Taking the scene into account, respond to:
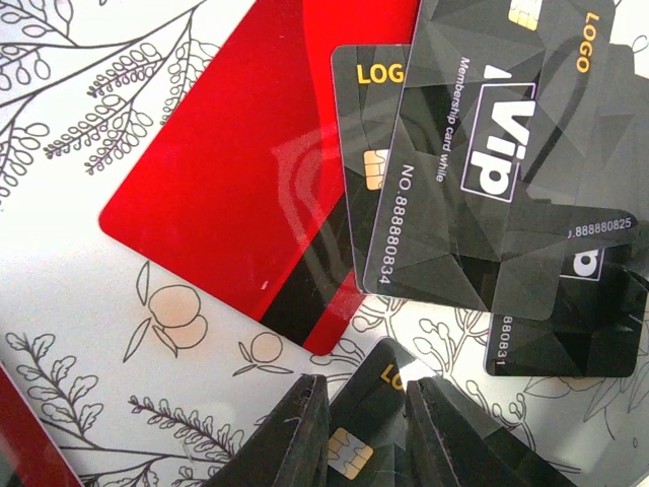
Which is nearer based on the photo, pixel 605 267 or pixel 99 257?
pixel 99 257

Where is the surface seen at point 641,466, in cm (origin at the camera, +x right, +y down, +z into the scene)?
(9.9, 7.0, 12.8)

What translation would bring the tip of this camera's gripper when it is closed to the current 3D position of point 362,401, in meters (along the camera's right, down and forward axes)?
(-0.001, 0.002, 0.006)

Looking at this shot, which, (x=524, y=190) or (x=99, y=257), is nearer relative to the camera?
(x=99, y=257)

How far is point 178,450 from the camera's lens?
92 millimetres

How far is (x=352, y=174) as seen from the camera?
0.095 m

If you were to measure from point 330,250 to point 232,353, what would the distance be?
0.030 meters

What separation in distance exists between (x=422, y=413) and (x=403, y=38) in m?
0.078

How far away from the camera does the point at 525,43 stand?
0.337ft

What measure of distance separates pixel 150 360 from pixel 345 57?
0.239ft

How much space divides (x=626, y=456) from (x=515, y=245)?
81 millimetres

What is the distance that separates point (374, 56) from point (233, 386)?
2.99 inches

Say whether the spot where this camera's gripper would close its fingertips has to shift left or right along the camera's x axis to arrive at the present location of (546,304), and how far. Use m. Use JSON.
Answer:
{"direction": "right", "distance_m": 0.049}

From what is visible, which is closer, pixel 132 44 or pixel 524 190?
pixel 132 44

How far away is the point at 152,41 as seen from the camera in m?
0.084

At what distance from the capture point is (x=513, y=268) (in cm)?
10.7

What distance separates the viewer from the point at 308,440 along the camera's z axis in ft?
0.250

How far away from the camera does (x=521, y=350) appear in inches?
4.39

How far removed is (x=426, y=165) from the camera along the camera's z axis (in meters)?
0.098

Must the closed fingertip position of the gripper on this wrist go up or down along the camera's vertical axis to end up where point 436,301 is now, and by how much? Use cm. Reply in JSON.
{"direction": "up", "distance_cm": 2.0}

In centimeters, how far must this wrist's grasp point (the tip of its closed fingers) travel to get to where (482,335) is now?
3.5

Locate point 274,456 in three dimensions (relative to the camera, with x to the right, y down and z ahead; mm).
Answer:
(-7, 30, 62)

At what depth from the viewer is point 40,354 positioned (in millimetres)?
84

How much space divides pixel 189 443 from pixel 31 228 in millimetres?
51

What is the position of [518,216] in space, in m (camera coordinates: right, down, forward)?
(0.049, -0.007, 0.106)
